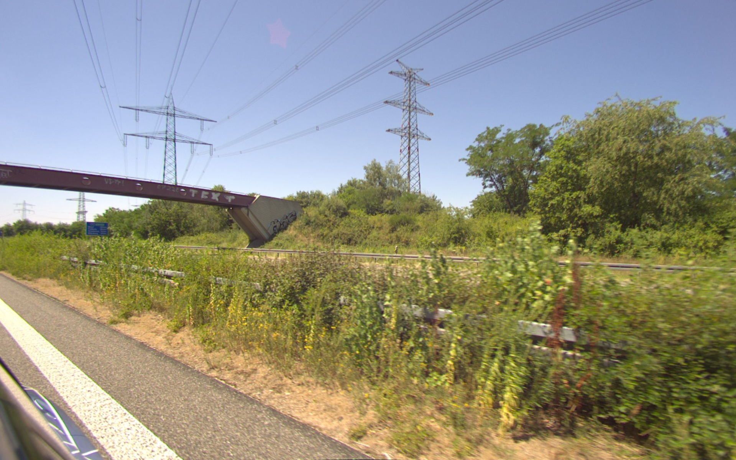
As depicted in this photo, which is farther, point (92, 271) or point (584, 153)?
point (584, 153)

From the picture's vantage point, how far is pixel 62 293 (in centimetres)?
978

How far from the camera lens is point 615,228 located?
2459 cm

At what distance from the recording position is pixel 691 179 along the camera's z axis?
2230 cm

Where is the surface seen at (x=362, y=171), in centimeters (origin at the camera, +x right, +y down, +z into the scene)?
(5, -1075, 7433)

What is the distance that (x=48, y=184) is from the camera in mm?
30233

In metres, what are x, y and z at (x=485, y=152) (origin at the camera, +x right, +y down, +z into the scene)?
(13.87, -8.32, 42.99)

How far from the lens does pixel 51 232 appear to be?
16.6 metres

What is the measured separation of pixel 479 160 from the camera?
137ft

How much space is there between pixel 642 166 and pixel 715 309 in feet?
86.0

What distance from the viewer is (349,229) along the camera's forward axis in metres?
42.6

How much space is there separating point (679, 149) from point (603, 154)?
3.89 metres

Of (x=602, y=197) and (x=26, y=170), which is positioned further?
(x=26, y=170)

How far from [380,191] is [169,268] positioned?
65092 millimetres

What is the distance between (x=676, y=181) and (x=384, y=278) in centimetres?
1863

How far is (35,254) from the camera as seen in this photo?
1704 centimetres

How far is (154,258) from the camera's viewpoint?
8.03 m

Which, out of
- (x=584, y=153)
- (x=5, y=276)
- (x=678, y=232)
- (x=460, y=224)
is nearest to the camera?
(x=5, y=276)

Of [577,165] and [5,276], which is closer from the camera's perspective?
[5,276]

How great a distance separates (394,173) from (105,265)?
66393 millimetres

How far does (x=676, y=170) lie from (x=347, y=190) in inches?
2018

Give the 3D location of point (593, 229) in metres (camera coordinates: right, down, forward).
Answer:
(14.86, 0.06, 24.55)

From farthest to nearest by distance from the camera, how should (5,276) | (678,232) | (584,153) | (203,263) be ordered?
(584,153) > (678,232) > (5,276) > (203,263)
